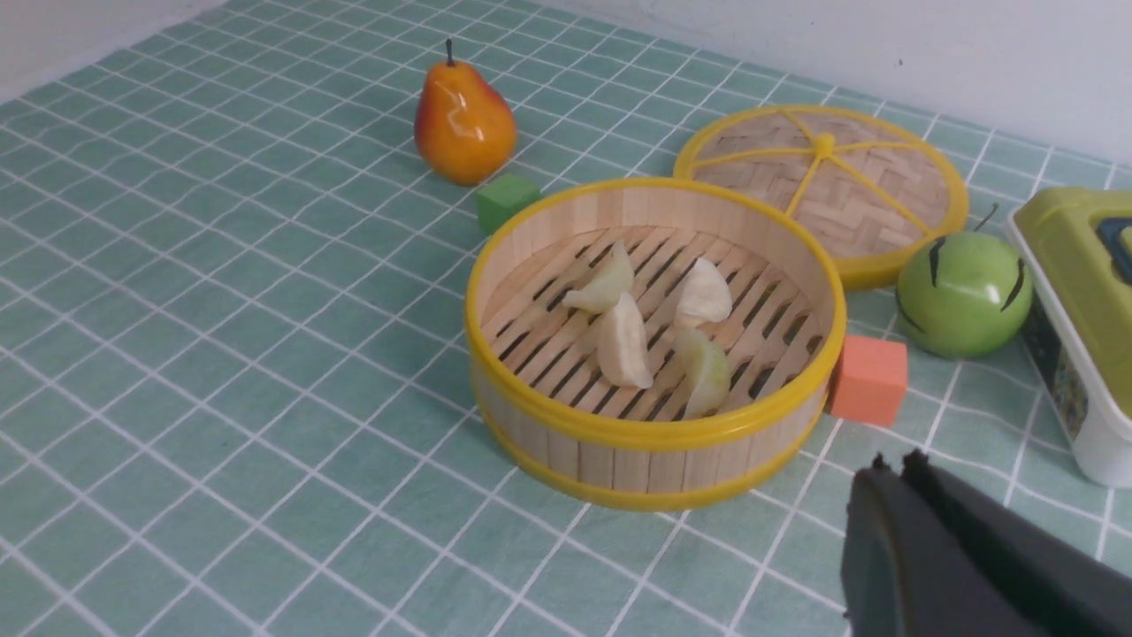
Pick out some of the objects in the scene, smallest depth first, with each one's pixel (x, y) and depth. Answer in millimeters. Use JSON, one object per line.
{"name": "red cube", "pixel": [869, 379], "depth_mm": 460}
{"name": "round bamboo steamer basket", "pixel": [539, 388], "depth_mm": 464}
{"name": "green apple", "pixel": [962, 294], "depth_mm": 476}
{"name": "white and green container", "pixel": [1075, 243], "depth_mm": 476}
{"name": "green cube", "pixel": [499, 200], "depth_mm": 576}
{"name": "bamboo steamer lid", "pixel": [873, 192], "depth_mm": 602}
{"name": "orange pear", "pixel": [464, 129], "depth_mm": 603}

